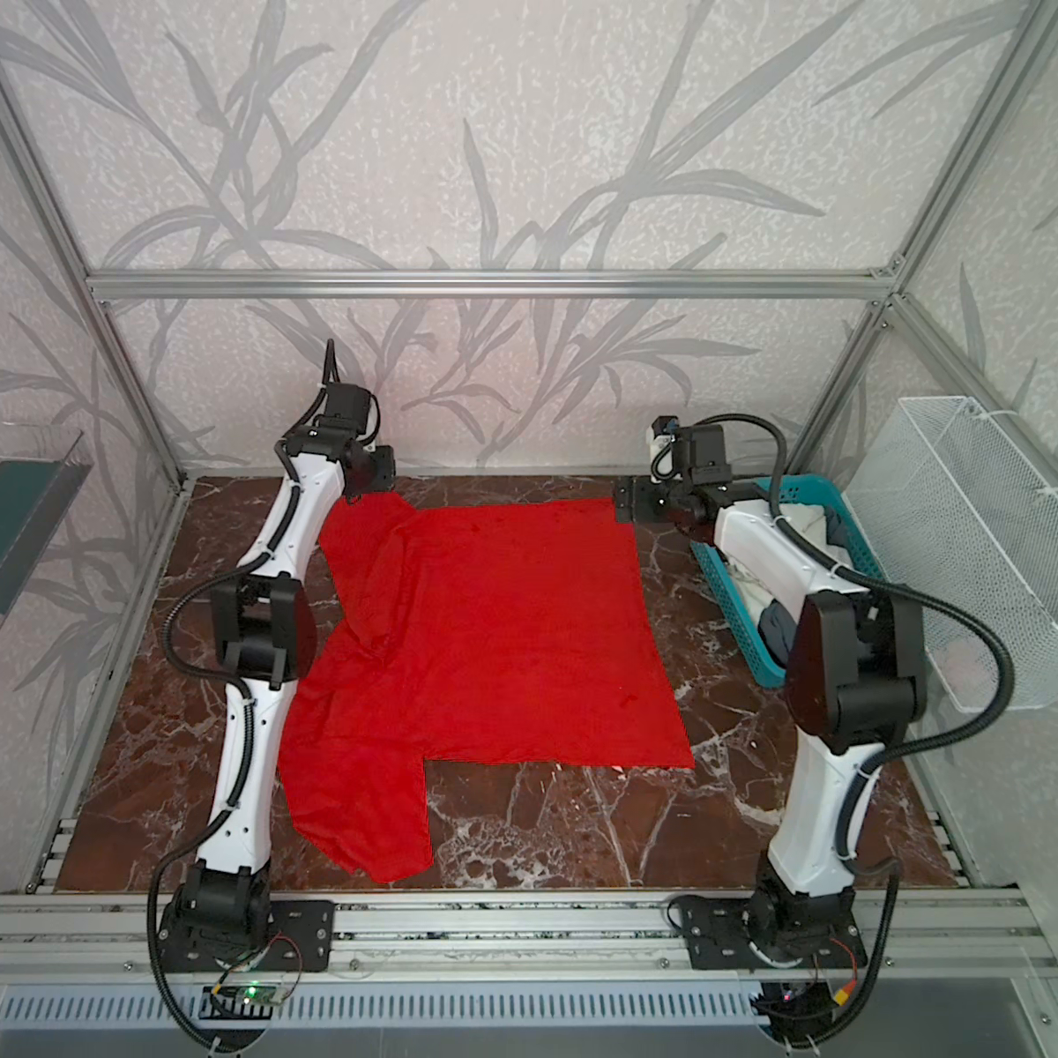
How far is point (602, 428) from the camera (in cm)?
122.5
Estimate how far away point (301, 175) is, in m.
0.874
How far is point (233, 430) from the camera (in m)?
1.215
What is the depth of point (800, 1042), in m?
0.686
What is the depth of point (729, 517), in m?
0.700
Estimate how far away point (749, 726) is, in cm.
92.3
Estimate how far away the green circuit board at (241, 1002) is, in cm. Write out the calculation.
Real span ≈ 8.8 cm
Opposite edges: (201, 1002), (281, 1002)
Apparent span = 281 - 201 = 80 px
Focal length ≈ 650 px
Distance = focal length · real span / apparent span = 650 · 8.8 / 80 = 71.5 cm
